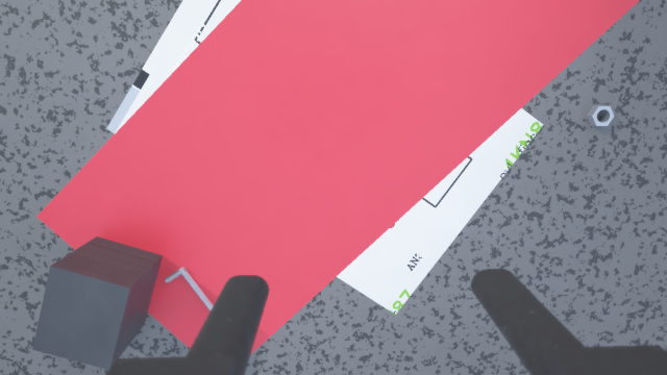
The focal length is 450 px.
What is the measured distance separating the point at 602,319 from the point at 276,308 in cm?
30.2

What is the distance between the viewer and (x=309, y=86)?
36.4 centimetres

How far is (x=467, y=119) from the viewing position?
0.373 meters

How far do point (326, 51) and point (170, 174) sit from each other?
0.166m

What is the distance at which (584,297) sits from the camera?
40.9 centimetres

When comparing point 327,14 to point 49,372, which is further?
point 49,372

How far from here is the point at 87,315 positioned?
0.328m

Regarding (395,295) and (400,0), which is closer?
(400,0)

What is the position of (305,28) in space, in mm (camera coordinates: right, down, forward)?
(-22, -126, 355)

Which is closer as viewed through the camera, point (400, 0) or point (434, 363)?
point (400, 0)

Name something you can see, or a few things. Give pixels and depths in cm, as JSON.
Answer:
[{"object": "nut", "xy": [606, 118], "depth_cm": 37.1}, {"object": "block", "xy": [96, 302], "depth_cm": 32.6}, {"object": "hex key", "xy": [192, 283], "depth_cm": 39.2}]

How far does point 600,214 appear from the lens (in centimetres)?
39.3

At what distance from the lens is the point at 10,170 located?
14.65 inches

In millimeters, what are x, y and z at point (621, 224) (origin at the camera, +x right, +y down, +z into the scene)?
(256, 33, 396)

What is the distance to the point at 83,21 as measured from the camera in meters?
0.350

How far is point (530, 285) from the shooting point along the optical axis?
1.331 feet

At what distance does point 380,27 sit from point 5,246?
369mm

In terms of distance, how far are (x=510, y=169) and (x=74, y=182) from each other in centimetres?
37.0
